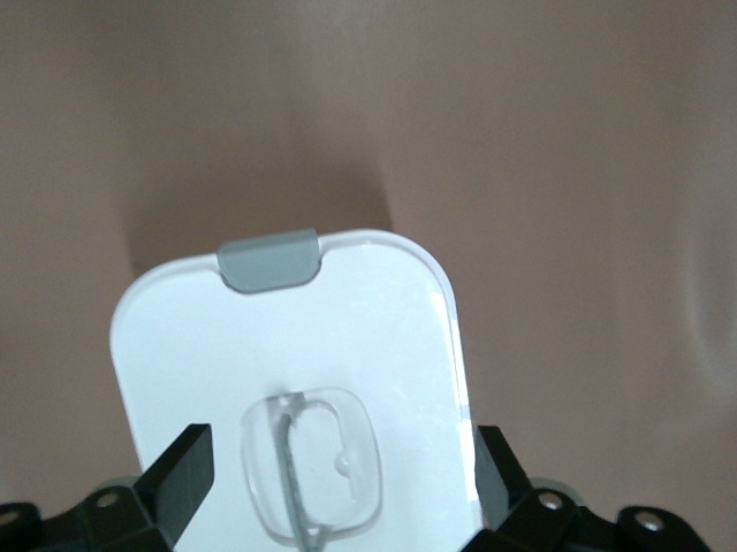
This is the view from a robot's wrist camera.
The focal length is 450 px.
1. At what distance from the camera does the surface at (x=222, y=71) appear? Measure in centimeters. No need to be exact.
Around 41 centimeters.
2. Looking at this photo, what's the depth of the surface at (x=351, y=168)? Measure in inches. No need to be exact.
It's roughly 17 inches from the lens.
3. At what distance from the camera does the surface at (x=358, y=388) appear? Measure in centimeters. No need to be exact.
About 32 centimeters.
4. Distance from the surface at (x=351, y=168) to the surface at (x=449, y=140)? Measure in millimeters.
Roughly 99 millimeters in a straight line.
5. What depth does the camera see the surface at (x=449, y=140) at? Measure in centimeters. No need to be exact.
43 centimeters from the camera.
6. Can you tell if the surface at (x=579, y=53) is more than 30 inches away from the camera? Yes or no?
No
